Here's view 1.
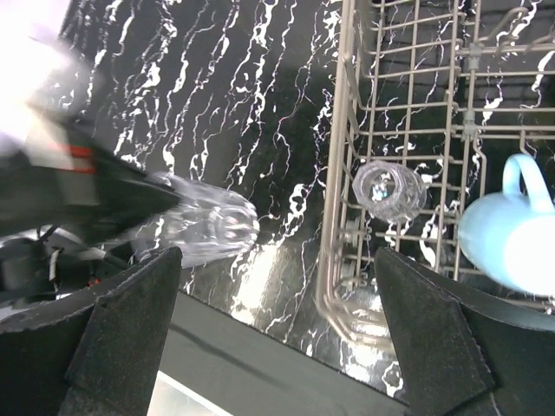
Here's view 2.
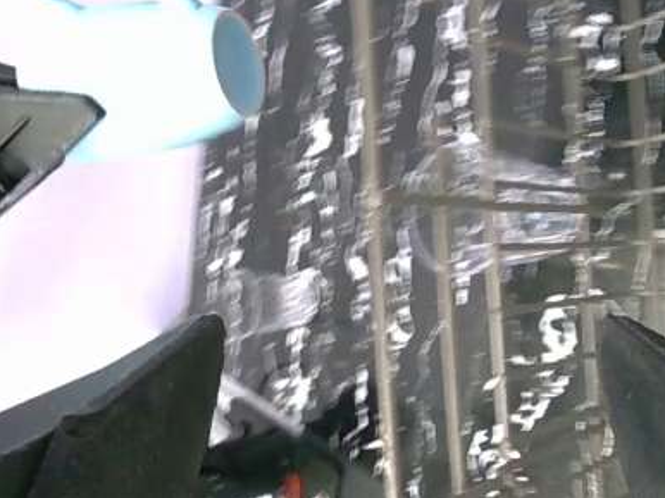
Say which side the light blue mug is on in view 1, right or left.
right
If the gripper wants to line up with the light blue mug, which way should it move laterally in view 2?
left
